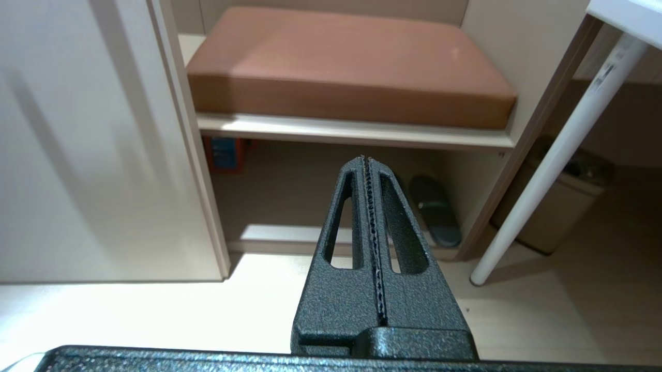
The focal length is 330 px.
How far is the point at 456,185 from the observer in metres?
0.995

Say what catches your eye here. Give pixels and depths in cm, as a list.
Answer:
- shelf [359,134]: 70.2 cm

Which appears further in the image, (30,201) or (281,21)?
(281,21)

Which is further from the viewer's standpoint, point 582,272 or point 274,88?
point 582,272

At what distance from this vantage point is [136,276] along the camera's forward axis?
85.4 centimetres

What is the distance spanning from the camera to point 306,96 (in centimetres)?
69.2

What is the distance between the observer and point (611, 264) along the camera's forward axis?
1046 mm

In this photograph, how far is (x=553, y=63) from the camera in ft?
1.978

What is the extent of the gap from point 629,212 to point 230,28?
149.7 centimetres

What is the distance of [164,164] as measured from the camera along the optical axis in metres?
0.623

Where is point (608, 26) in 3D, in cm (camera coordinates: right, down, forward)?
(45.5, -26.4, 54.3)

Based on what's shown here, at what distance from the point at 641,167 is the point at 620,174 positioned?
0.156m

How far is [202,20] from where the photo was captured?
1010mm

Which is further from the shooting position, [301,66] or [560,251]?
[560,251]

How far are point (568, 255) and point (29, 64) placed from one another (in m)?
1.383

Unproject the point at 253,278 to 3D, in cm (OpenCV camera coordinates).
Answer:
(-21.7, 25.1, 91.3)

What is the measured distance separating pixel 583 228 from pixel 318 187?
0.929m

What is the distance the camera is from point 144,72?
505 mm
